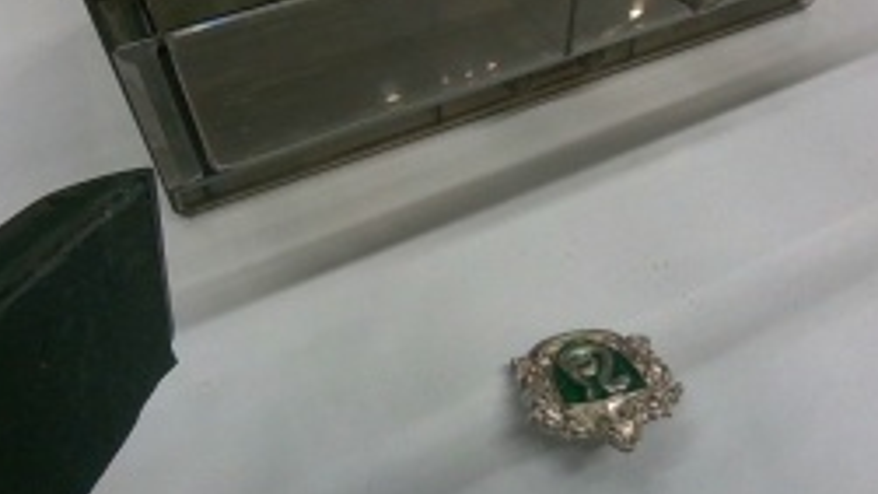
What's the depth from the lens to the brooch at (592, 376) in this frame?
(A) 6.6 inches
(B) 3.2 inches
A
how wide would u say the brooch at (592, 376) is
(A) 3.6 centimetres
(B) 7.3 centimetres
A
